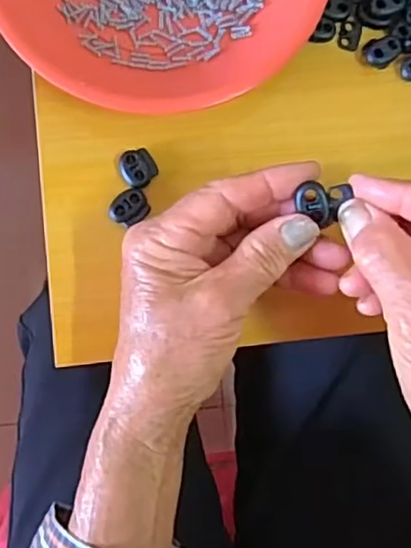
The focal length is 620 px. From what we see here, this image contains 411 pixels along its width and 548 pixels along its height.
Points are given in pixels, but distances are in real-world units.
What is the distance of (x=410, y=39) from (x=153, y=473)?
28.1 centimetres

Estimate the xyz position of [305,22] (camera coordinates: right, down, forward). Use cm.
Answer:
(5.5, -14.1, 35.0)

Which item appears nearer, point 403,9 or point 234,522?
point 403,9

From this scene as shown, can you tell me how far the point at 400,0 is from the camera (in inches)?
14.50

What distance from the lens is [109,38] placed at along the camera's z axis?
1.152 feet

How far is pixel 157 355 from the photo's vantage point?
0.28m

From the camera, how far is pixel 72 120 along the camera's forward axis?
34.7 centimetres

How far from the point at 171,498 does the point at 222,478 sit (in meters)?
0.19

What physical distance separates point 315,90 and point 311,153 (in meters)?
0.04

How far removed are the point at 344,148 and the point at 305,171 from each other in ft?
0.31

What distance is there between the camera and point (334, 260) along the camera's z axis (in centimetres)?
29.8

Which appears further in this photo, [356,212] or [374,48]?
[374,48]

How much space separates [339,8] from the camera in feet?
1.22

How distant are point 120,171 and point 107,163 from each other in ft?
0.04

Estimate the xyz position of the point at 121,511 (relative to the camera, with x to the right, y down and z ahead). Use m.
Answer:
(-0.040, 0.112, 0.298)

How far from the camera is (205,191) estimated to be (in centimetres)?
28.9

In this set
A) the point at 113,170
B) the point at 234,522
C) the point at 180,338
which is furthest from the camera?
the point at 234,522

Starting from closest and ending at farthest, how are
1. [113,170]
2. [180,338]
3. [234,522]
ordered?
[180,338] < [113,170] < [234,522]

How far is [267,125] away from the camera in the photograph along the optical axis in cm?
36.5

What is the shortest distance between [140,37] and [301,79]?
9.8 centimetres

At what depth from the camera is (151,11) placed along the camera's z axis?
356 mm

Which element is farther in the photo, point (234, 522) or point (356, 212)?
point (234, 522)

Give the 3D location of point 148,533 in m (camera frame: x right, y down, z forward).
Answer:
(-0.029, 0.126, 0.308)
